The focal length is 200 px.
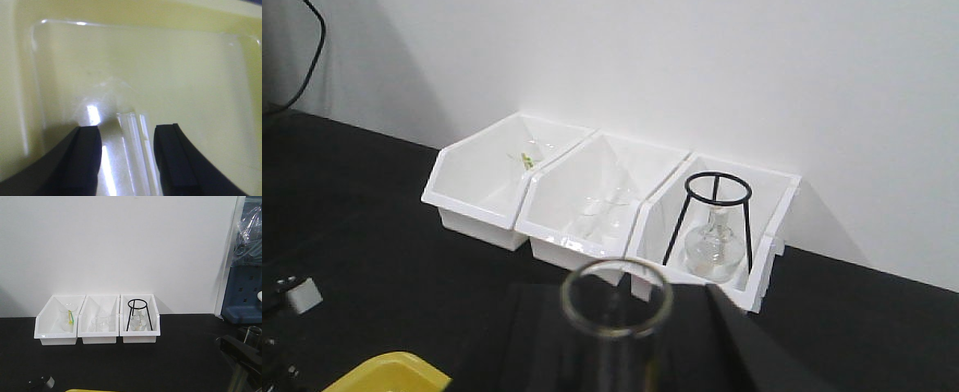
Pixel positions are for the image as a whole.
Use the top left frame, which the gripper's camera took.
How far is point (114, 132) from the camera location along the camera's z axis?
16.3cm

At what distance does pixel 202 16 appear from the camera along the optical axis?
0.195m

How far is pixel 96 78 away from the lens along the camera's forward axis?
0.159 m

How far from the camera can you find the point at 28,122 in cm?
10.9

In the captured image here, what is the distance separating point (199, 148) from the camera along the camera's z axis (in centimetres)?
21.2

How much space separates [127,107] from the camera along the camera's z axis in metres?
0.171

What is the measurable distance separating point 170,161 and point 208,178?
17mm

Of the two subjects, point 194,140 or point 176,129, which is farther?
point 194,140

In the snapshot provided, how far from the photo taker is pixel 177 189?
0.070 m

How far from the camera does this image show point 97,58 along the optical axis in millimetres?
161

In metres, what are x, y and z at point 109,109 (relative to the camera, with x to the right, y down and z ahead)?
(-0.014, 0.016, 0.162)

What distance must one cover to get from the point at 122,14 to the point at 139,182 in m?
0.138

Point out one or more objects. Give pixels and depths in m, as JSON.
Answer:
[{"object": "yellow tray", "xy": [164, 61], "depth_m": 0.196}]

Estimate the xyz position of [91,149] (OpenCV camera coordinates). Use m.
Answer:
(-0.016, 0.027, 0.088)

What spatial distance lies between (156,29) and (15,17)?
125 mm

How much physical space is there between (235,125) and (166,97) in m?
0.114

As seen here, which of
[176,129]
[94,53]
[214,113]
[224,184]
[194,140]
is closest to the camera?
[224,184]

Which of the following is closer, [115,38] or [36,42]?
[36,42]
